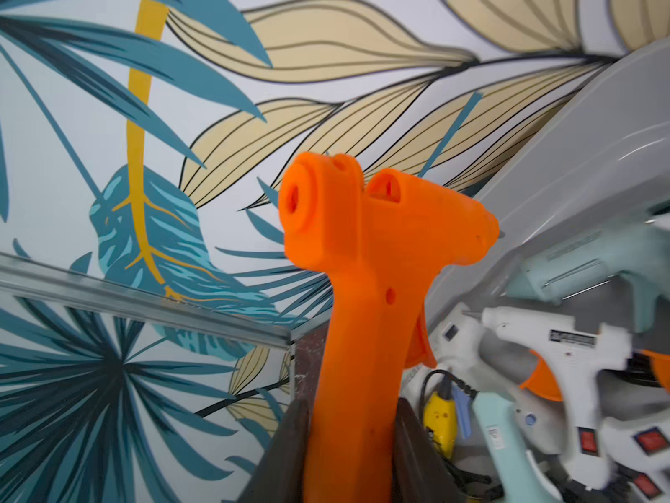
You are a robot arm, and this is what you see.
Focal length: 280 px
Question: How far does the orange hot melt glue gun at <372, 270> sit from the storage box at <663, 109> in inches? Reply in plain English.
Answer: Close to 13.5 inches.

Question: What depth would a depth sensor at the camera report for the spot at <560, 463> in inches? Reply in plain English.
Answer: 8.3 inches, roughly.

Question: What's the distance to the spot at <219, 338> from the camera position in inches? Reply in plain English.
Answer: About 21.5 inches.

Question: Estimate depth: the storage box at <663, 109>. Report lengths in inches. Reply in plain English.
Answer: It's about 9.2 inches away.

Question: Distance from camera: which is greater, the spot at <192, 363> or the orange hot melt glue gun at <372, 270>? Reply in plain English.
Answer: That's the spot at <192, 363>.

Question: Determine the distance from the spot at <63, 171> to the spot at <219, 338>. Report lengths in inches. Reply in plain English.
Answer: ~13.6 inches

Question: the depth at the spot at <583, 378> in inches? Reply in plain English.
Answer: Around 8.0 inches.

